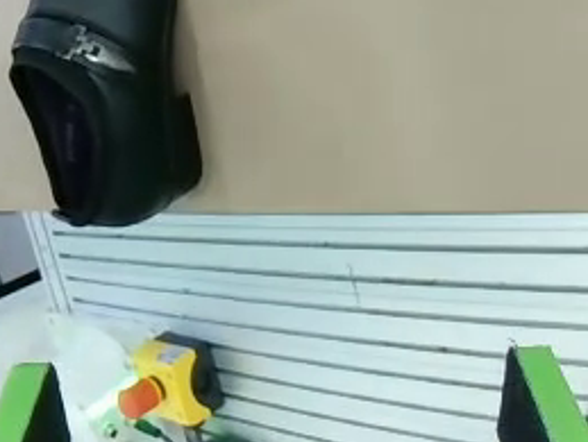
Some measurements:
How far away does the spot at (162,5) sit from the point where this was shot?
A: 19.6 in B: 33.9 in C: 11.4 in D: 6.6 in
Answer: A
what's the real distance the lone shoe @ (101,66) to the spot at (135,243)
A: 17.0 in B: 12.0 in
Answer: A
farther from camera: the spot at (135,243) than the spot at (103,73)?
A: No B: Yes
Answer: B
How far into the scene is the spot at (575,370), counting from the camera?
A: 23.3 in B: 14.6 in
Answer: A
